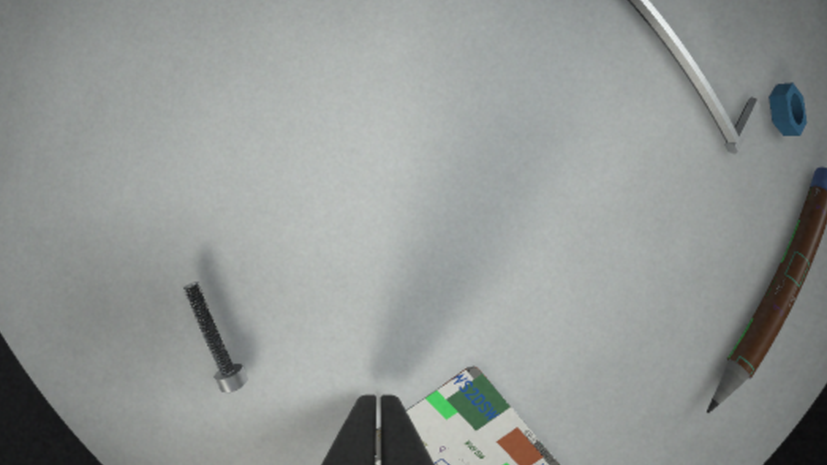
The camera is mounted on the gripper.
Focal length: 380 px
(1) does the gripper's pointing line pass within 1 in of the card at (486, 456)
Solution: no
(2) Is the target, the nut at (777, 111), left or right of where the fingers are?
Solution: Going by the photo, right.
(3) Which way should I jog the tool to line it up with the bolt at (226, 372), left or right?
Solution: I'm going with left.
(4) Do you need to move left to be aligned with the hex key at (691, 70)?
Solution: no
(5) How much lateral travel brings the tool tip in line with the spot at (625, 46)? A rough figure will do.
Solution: 3 in right to line up with the spot at (625, 46).
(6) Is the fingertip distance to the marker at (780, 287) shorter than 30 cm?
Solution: yes
